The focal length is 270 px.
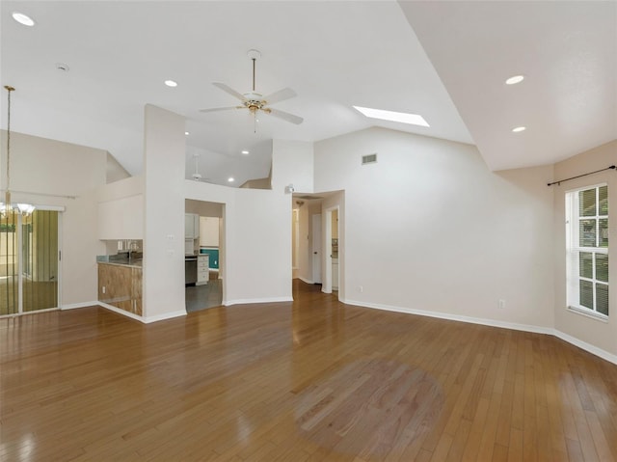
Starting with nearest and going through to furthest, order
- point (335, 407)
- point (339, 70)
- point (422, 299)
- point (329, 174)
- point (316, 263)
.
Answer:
1. point (335, 407)
2. point (339, 70)
3. point (422, 299)
4. point (329, 174)
5. point (316, 263)

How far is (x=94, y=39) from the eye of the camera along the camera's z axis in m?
2.99

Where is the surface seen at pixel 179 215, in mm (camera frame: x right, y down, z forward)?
(-2418, -290, 5164)

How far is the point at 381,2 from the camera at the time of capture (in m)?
2.25

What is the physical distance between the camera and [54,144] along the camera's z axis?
5.65m

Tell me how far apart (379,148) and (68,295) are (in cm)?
712

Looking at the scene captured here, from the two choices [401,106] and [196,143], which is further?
[196,143]

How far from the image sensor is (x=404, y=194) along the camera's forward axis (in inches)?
211

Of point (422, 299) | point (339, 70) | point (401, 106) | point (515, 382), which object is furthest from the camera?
point (422, 299)

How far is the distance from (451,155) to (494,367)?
3.41m

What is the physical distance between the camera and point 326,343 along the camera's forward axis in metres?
3.81

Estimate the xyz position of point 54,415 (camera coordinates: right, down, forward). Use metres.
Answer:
(-2.09, 1.51, 2.26)

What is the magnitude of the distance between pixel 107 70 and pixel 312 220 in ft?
20.4

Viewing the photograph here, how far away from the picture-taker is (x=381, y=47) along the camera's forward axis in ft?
9.14

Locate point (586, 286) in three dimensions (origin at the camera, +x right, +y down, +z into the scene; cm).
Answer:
(387, 78, 383)

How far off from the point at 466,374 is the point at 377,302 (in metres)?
2.73

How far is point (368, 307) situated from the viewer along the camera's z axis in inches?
225

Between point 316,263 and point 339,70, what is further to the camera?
point 316,263

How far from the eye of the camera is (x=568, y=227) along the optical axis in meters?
4.02

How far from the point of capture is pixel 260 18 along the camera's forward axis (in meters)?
2.62

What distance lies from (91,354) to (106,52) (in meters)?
3.67

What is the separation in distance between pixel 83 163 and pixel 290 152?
178 inches
